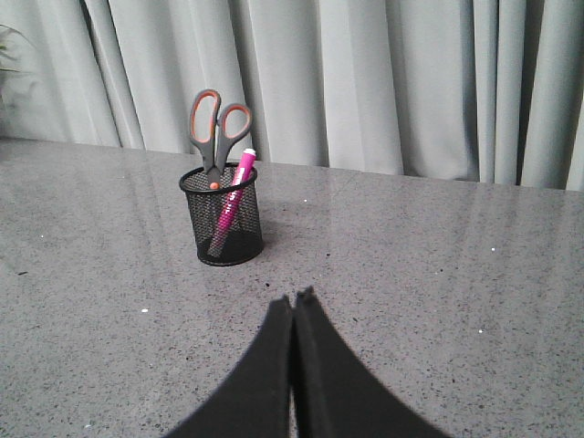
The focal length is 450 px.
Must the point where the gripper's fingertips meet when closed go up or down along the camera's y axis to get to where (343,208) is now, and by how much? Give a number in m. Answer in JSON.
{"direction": "up", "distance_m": 0.033}

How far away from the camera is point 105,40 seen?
870 mm

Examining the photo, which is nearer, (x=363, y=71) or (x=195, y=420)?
(x=195, y=420)

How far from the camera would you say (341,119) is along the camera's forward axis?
0.73 metres

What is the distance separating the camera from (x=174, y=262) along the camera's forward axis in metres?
0.53

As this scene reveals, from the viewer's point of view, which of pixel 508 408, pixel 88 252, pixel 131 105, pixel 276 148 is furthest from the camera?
pixel 131 105

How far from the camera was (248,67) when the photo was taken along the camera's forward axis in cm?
79.5

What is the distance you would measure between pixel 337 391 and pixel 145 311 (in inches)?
16.39

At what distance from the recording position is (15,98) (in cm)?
110.3

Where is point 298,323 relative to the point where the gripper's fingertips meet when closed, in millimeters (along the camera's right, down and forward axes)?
(0, -7, -21)

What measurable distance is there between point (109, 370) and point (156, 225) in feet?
0.89

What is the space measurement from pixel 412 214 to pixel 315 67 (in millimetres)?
317

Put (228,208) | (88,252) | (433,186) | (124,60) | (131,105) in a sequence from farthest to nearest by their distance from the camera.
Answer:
(131,105)
(124,60)
(433,186)
(88,252)
(228,208)

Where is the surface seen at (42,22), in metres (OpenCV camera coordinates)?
(-0.531, -0.393, 0.945)

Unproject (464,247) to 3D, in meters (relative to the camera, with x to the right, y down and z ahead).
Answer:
(0.192, 0.043, 0.508)

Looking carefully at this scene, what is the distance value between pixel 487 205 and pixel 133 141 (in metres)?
0.72

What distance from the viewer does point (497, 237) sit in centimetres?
52.2

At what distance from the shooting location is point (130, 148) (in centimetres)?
98.2

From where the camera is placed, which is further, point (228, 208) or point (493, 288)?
point (228, 208)

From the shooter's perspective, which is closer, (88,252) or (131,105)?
(88,252)

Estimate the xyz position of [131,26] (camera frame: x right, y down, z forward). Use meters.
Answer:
(-0.299, -0.335, 0.823)

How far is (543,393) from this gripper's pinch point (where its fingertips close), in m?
0.29

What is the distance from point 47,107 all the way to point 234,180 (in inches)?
30.22

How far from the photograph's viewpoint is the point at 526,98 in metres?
0.64

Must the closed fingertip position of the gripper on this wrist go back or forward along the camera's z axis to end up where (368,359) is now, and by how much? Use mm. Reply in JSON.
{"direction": "forward", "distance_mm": 251}

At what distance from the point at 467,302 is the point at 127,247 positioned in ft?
1.34

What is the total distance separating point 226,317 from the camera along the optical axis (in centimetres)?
43.2
